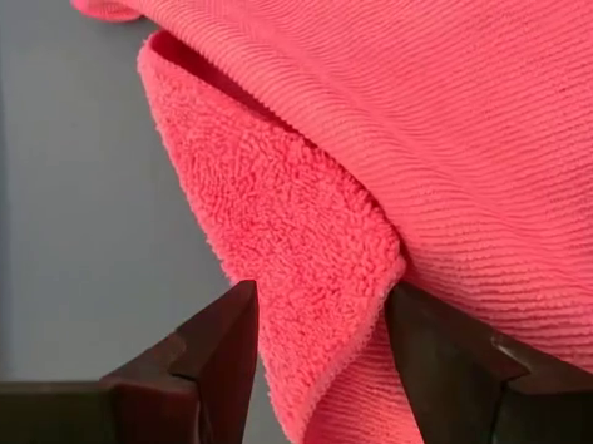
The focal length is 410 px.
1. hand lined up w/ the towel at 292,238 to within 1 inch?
yes
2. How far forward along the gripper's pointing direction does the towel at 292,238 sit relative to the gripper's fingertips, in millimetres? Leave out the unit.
12
